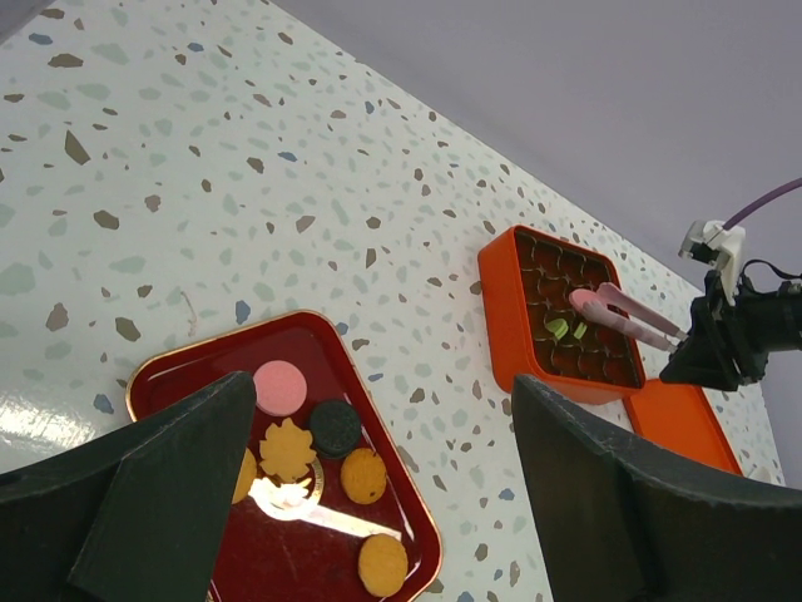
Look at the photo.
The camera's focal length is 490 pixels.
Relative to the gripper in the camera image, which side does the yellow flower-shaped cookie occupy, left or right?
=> left
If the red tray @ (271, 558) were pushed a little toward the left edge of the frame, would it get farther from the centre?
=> yes
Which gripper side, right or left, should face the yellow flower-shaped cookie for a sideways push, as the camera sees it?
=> left
